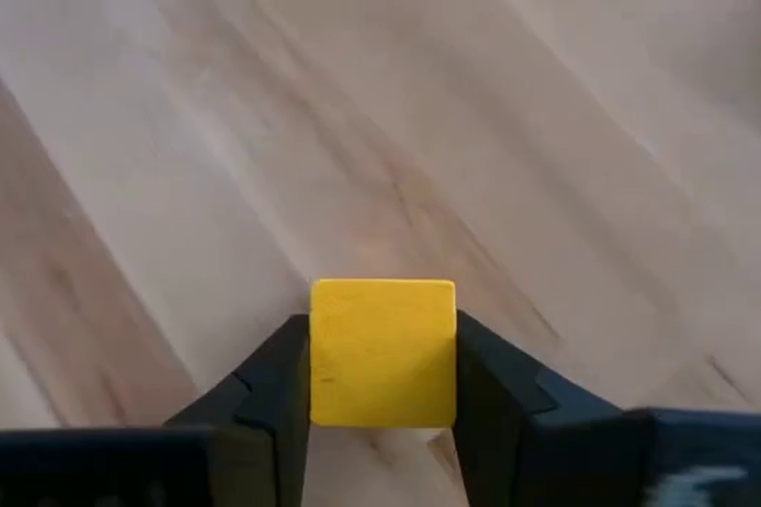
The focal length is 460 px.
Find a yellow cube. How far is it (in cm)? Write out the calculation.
Location: (384, 323)
Edge pixels: (383, 280), (383, 426)
Size in pixels = 426 - 280 = 146 px
Physical size: about 2.9 cm
Distance = focal length * physical size / size in pixels = 460 * 2.9 / 146 = 9.1 cm
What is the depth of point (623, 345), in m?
0.114
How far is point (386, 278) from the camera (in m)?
0.126
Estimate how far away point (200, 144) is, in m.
0.140
